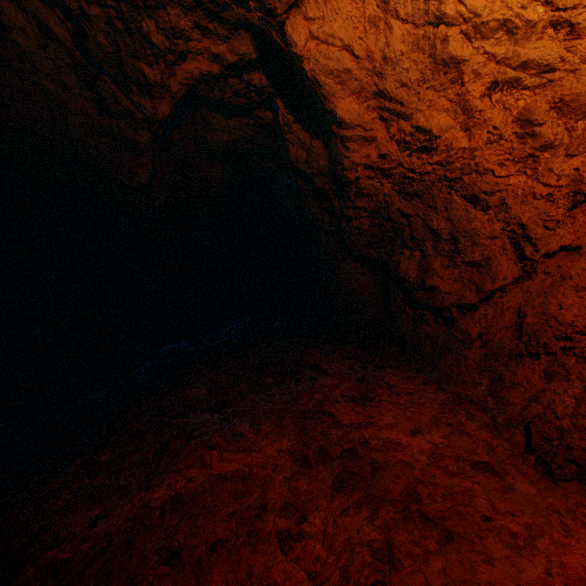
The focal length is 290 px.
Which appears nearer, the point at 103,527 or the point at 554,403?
the point at 103,527

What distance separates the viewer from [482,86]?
8.29 feet

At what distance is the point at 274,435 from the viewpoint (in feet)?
7.47

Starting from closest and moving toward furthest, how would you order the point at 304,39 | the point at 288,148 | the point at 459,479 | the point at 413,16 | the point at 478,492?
the point at 478,492 < the point at 459,479 < the point at 413,16 < the point at 304,39 < the point at 288,148

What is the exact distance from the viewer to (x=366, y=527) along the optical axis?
1492 mm

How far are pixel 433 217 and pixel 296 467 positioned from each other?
2.83m

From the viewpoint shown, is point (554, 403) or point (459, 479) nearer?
point (459, 479)

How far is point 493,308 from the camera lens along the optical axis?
102 inches

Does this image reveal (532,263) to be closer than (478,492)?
No

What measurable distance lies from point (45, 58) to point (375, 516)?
206 inches

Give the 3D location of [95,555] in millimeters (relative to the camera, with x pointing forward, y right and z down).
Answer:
(1513, -1019, 1354)

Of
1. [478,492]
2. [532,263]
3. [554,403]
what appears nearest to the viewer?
[478,492]

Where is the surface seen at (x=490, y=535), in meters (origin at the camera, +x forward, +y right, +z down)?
(1.36, 0.91, 1.12)

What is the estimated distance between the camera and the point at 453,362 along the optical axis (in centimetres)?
273

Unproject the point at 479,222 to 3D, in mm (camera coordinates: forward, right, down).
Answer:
(2887, 1836, -699)

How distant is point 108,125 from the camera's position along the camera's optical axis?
376 cm

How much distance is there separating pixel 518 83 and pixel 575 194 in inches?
39.2

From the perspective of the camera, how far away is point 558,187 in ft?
7.42

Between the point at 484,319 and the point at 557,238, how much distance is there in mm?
815

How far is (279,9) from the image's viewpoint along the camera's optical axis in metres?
2.92

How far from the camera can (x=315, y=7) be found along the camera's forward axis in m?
2.93

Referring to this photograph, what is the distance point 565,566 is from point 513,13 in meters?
3.37

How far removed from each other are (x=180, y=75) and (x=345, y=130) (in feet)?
6.88
